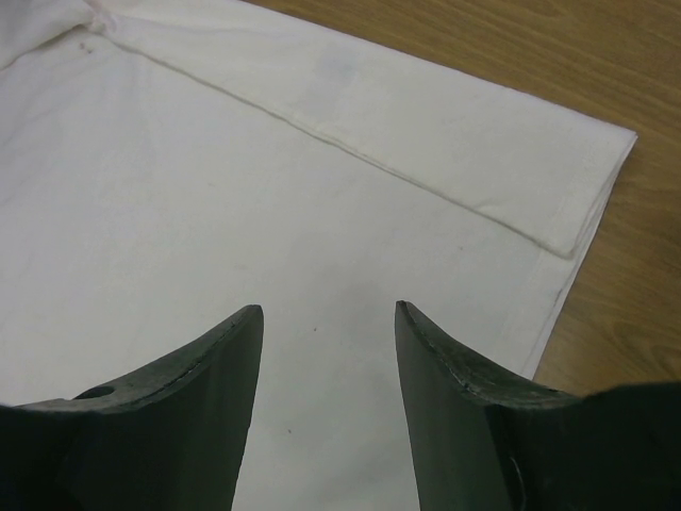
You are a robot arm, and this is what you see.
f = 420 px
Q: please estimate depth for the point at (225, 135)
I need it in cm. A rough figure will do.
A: Looks like 31cm.
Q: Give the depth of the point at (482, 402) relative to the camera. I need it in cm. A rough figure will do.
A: 6cm, roughly.
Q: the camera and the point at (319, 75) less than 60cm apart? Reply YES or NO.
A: YES.
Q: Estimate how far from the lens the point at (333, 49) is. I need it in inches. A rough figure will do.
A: 12in from the camera.
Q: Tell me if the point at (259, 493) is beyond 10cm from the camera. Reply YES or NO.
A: YES.
